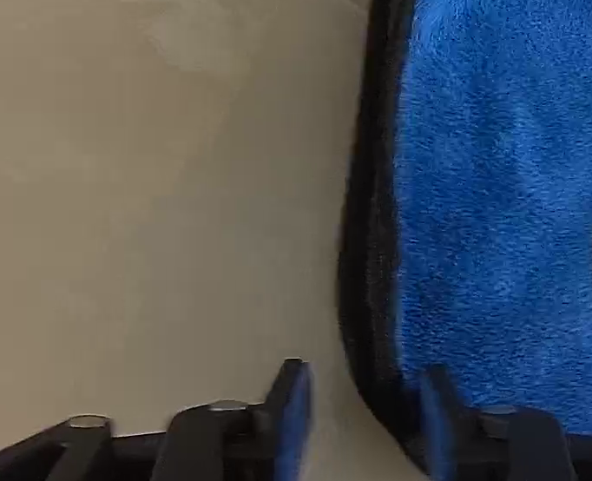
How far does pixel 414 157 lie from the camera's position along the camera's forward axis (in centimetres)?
21.1

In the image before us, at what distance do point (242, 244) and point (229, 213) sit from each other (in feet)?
0.037

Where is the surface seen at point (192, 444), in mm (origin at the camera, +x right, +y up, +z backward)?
(-16, -30, -94)

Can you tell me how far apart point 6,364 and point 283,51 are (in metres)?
0.151

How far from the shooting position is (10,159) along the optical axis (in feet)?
0.636

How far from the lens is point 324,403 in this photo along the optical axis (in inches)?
7.22

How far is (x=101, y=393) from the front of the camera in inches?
6.67

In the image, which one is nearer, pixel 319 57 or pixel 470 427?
pixel 470 427

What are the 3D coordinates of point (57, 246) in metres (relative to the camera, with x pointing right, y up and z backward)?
(-0.071, -0.002, -0.185)

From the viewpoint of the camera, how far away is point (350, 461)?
0.177 meters

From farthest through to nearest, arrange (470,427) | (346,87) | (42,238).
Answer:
1. (346,87)
2. (42,238)
3. (470,427)

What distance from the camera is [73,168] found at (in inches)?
7.80

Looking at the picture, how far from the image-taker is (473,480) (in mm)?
97

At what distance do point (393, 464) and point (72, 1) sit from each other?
0.200 m

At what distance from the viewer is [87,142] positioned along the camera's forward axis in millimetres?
203

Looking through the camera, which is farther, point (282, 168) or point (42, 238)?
point (282, 168)

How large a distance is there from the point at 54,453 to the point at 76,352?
8.6cm
